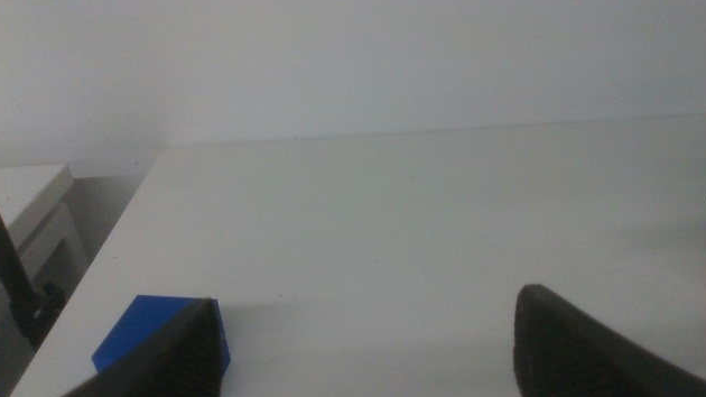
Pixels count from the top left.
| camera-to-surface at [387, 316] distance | 0.353 m |
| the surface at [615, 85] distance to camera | 0.622 m |
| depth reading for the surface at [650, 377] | 0.075 m |
